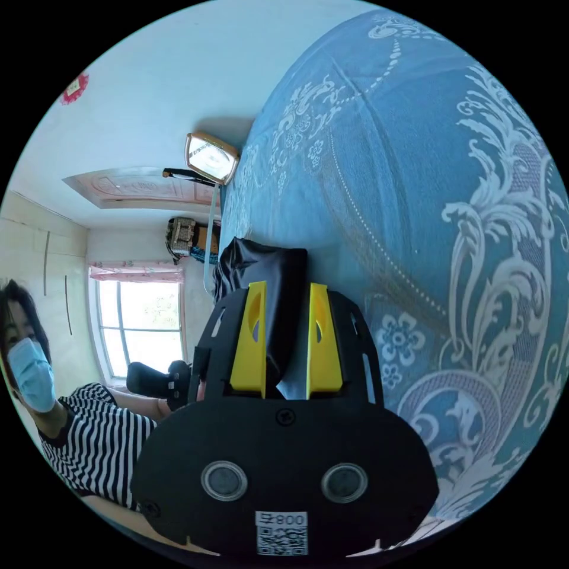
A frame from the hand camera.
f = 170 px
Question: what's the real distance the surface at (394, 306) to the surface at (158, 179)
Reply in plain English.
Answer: Straight line: 2.295 metres.

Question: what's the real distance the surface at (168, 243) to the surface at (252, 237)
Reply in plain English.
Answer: Straight line: 2.791 metres.

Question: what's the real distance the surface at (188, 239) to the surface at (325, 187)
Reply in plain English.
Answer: Straight line: 2.882 metres.

